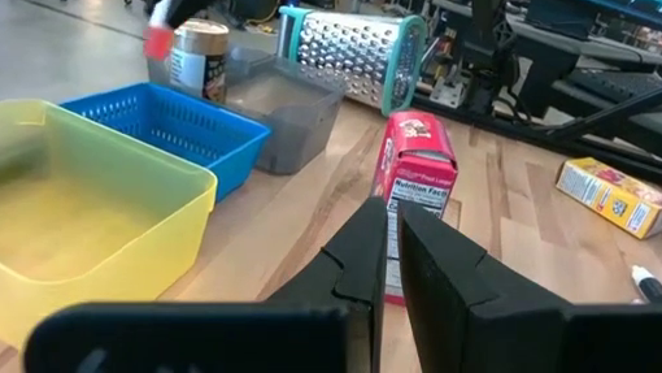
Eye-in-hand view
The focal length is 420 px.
Suppose you trimmed away the right half of the picture. Would most of the brown jar near (200, 59) remain?
1) no 2) yes
2) yes
If I rotate the picture 270 degrees clockwise, is the gripper below or above the brown jar near (200, 59)?
1) below 2) above
2) above
